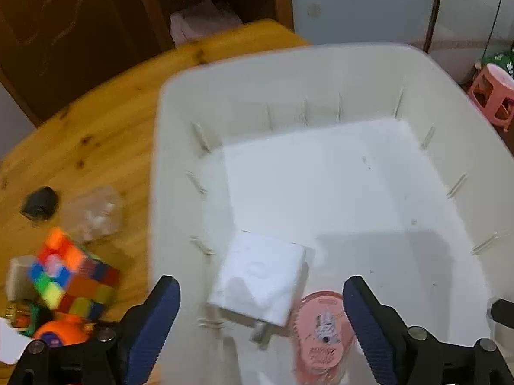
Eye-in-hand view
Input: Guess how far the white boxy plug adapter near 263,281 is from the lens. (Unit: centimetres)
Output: Around 16.8 cm.
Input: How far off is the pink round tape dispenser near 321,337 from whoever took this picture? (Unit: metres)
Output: About 0.157 m.
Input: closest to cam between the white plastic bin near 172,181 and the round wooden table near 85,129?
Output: The white plastic bin sits closer.
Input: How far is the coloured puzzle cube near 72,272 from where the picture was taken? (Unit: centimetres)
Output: Looks like 16.4 cm.
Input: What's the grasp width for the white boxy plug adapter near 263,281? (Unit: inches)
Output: roughly 2.1 in
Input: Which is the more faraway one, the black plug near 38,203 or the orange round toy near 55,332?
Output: It's the black plug.
